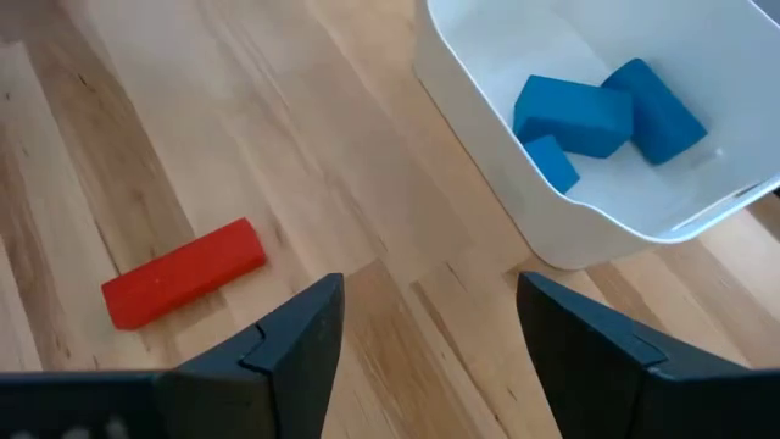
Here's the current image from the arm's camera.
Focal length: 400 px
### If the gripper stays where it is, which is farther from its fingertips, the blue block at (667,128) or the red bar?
blue block

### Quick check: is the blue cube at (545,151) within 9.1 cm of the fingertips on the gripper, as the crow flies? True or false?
false

